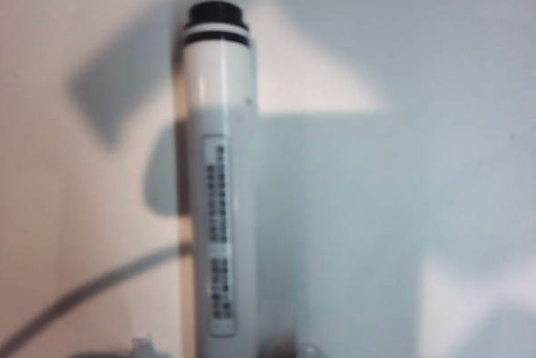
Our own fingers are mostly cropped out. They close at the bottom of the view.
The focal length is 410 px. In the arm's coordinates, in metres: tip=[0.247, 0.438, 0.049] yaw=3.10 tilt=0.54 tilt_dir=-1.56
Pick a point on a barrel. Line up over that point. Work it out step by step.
Barrel: at (222, 252)
Spot straight below the gripper: (214, 356)
Error right in the picture ≈ 0.003 m
Error up in the picture ≈ 0.026 m
Picture right, in the arm's axes = (cos(yaw), sin(yaw)) = (cos(3.10), sin(3.10)) = (-0.999, 0.042)
Picture up, in the arm's axes = (-sin(yaw), cos(yaw)) = (-0.042, -0.999)
Move = error right × picture right + error up × picture up = 0.003 × (-0.999, 0.042) + 0.026 × (-0.042, -0.999) = (-0.004, -0.026) m
Goal = tip + move = (0.247, 0.438) + (-0.004, -0.026) = (0.243, 0.412) m
Distance to move = √((-0.004)² + (-0.026)²) = 0.026 m
Lined up already (within 0.02 m)? 0.026 ≥ 0.02, so no
